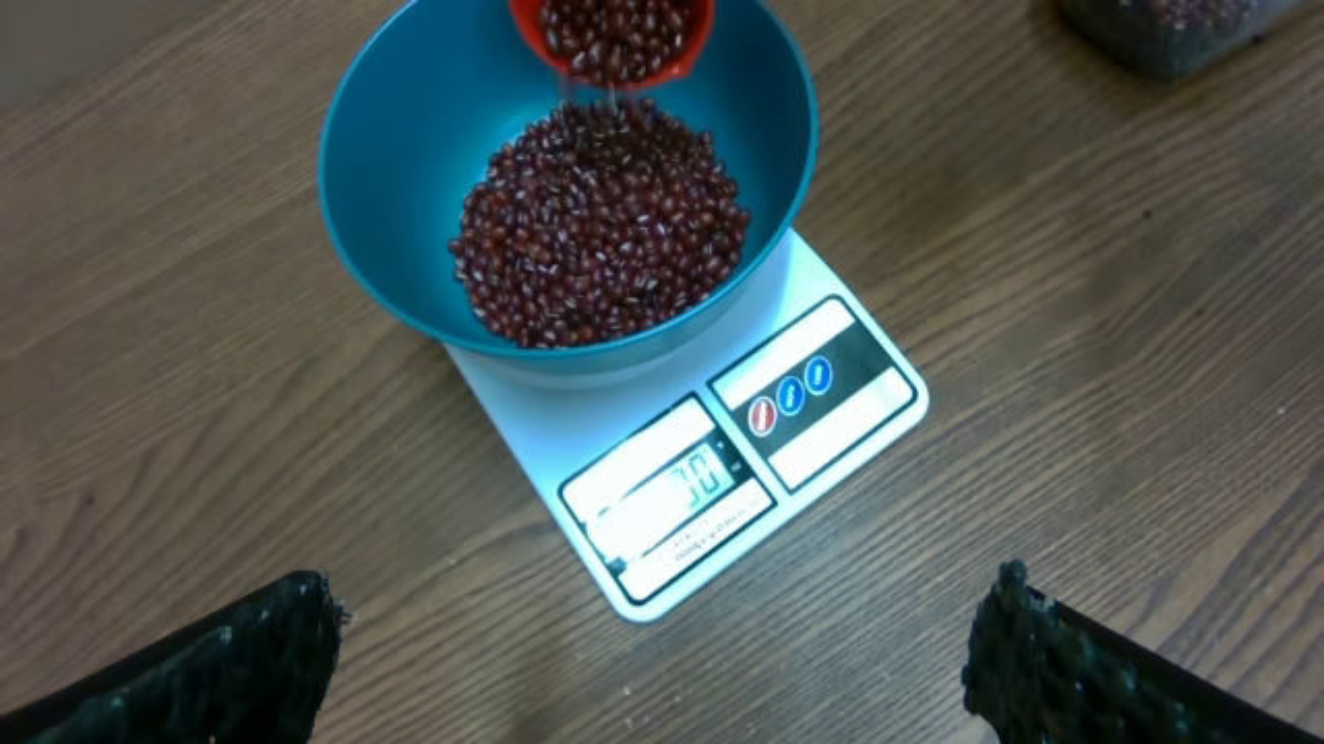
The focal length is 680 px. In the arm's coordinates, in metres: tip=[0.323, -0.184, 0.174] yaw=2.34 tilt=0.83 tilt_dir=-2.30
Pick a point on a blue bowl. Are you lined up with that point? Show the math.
Blue bowl: at (447, 83)
Spot straight below the gripper: (697, 627)
Error right in the picture ≈ -0.095 m
Error up in the picture ≈ 0.203 m
Picture right, in the arm's axes = (cos(yaw), sin(yaw)) = (cos(2.34), sin(2.34)) = (-0.696, 0.718)
Picture up, in the arm's axes = (-sin(yaw), cos(yaw)) = (-0.718, -0.696)
Move = error right * picture right + error up * picture up = -0.095 * (-0.696, 0.718) + 0.203 * (-0.718, -0.696) = (-0.080, -0.209) m
Goal = tip + move = (0.323, -0.184) + (-0.080, -0.209) = (0.243, -0.393) m
Length of the move = sqrt((-0.080)^2 + (-0.209)^2) = 0.224 m
Lined up (within 0.02 m)? 0.224 >= 0.02, so no
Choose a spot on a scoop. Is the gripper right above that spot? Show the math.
Scoop: at (677, 73)
Spot straight below the gripper: (697, 627)
Error right in the picture ≈ 0.000 m
Error up in the picture ≈ 0.158 m
Picture right, in the arm's axes = (cos(yaw), sin(yaw)) = (cos(2.34), sin(2.34)) = (-0.696, 0.718)
Picture up, in the arm's axes = (-sin(yaw), cos(yaw)) = (-0.718, -0.696)
Move = error right * picture right + error up * picture up = 0.000 * (-0.696, 0.718) + 0.158 * (-0.718, -0.696) = (-0.113, -0.110) m
Goal = tip + move = (0.323, -0.184) + (-0.113, -0.110) = (0.210, -0.294) m
Length of the move = sqrt((-0.113)^2 + (-0.110)^2) = 0.158 m
Lined up (within 0.02 m)? 0.158 >= 0.02, so no
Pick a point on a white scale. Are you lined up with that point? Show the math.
White scale: at (677, 453)
Spot straight below the gripper: (697, 627)
Error right in the picture ≈ -0.006 m
Error up in the picture ≈ 0.064 m
Picture right, in the arm's axes = (cos(yaw), sin(yaw)) = (cos(2.34), sin(2.34)) = (-0.696, 0.718)
Picture up, in the arm's axes = (-sin(yaw), cos(yaw)) = (-0.718, -0.696)
Move = error right * picture right + error up * picture up = -0.006 * (-0.696, 0.718) + 0.064 * (-0.718, -0.696) = (-0.042, -0.049) m
Goal = tip + move = (0.323, -0.184) + (-0.042, -0.049) = (0.281, -0.233) m
Length of the move = sqrt((-0.042)^2 + (-0.049)^2) = 0.065 m
Lined up (within 0.02 m)? 0.065 >= 0.02, so no
